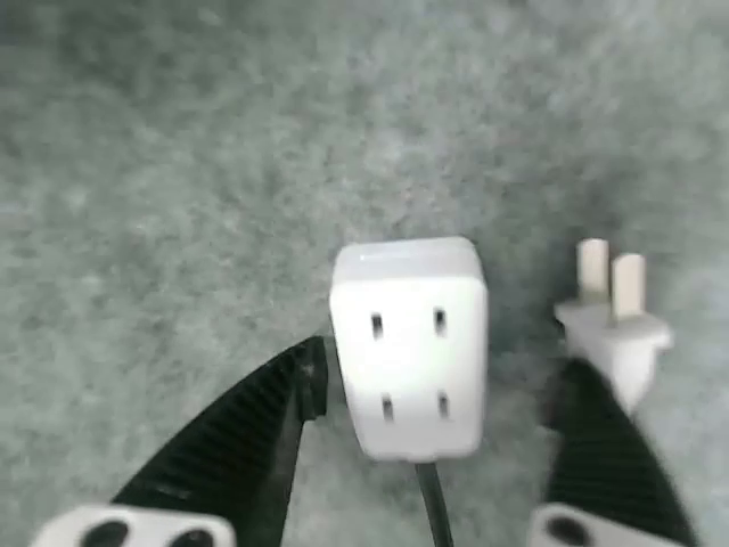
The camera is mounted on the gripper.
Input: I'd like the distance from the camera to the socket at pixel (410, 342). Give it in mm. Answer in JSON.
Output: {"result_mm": 111}
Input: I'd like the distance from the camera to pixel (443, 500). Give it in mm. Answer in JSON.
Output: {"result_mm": 159}
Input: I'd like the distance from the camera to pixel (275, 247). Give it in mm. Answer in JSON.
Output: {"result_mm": 123}
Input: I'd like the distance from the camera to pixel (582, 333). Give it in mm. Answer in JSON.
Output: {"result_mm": 120}
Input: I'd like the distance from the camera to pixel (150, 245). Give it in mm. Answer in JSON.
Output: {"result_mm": 121}
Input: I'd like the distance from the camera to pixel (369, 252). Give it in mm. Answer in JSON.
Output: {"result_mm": 115}
